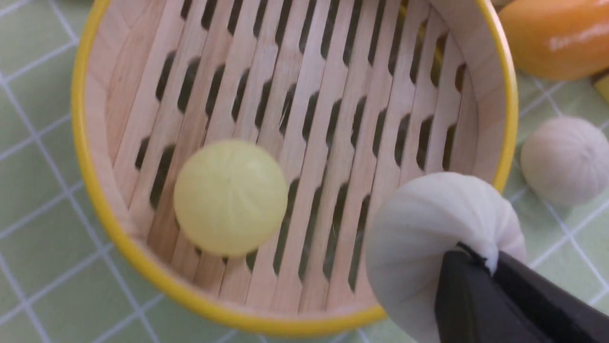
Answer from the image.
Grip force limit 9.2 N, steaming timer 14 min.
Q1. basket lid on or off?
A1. It's off, the basket is open at the top.

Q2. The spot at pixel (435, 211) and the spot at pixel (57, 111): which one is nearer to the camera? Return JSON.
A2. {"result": "spot at pixel (435, 211)"}

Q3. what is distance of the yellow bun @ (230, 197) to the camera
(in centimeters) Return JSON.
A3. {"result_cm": 20.1}

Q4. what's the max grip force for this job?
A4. 9.2 N

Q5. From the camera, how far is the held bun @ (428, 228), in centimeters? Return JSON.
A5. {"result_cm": 10.7}

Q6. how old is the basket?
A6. I can't tell its age from a photo.

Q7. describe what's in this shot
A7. A dark gripper holds a whitish bun-like item at the edge of a round slatted basket with a pale yellow one inside, on a green surface with a pale grid, with more food-like items to the right.

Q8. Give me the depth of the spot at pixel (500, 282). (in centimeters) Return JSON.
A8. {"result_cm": 10.0}

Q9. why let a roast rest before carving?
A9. Resting helps the meat hold on to its juices when it's cut.

